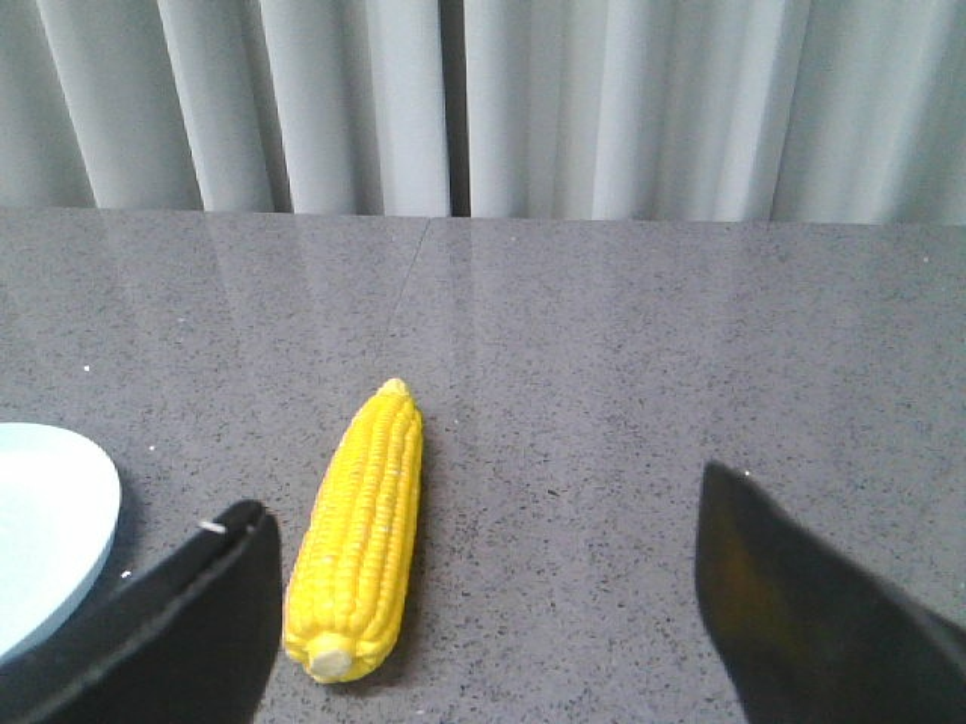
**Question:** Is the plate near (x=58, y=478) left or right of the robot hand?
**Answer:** left

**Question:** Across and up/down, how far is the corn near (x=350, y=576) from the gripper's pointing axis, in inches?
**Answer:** 2.1 to the left, 4.6 down

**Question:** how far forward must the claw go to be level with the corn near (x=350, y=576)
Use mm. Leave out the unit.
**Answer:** 145

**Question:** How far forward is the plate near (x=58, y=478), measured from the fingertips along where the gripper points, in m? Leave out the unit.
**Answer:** 0.251

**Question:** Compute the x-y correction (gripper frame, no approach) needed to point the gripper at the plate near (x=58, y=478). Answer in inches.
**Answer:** 9.0 to the left, 5.4 down

